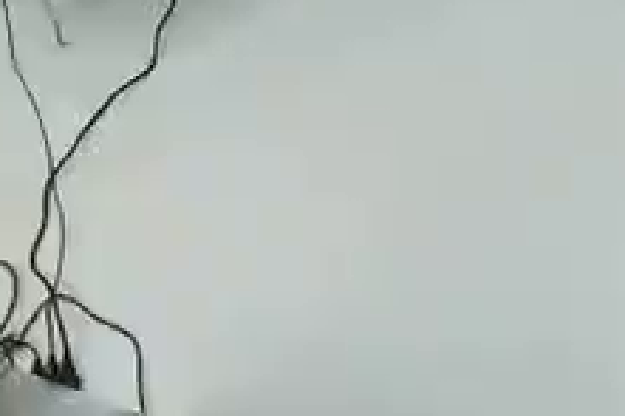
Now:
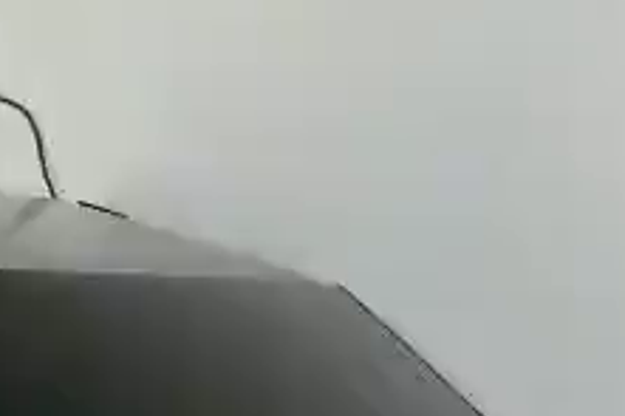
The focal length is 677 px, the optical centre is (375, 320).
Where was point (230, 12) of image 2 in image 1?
[322, 276]
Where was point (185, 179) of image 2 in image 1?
[264, 409]
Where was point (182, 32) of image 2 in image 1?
[280, 288]
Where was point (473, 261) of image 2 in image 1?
out of view
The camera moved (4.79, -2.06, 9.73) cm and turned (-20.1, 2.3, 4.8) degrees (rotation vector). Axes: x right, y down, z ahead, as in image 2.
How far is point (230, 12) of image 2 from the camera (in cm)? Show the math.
Match in image 1: (322, 276)
Lens distortion: small
With the camera's turn undone = (322, 276) rotated by (20.1, -2.3, -4.8) degrees = (274, 27)
Disparity in x = 274 − 230 = 44 px
Pixels from centre = 274 − 375 = -101 px
Depth = (focal length × move right − pixels from centre × move ahead) ÷ disparity = (677 × 4.79 − (-101) × 9.73) ÷ 44 = (3242.83 − (-982.73)) ÷ 44 = 4225.56 ÷ 44 = 96.0 cm
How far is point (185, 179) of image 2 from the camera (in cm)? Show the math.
Match in image 1: (264, 409)
Lens distortion: small
With the camera's turn undone = (264, 409) rotated by (20.1, -2.3, -4.8) degrees = (232, 179)
Disparity in x = 232 − 185 = 47 px
Pixels from centre = 232 − 375 = -143 px
Depth = (focal length × move right − pixels from centre × move ahead) ÷ disparity = (677 × 4.79 − (-143) × 9.73) ÷ 47 = (3242.83 − (-1391.39)) ÷ 47 = 4634.22 ÷ 47 = 98.6 cm
